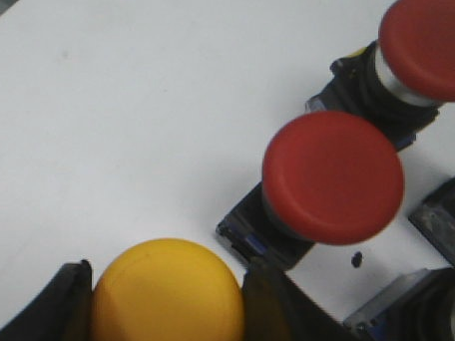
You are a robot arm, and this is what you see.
- Can I get the width of the red button seen at 332,170? Give it in centimetres. A rough figure will do.
= 4
- Find the distance between the red button seen at 332,170 and the yellow button seen at 166,335. Give it in centimetres. A rough figure will do.
= 6
- Guess how far the red button seen at 332,170 is from the lens. Give it in centimetres. A rough figure will do.
= 13
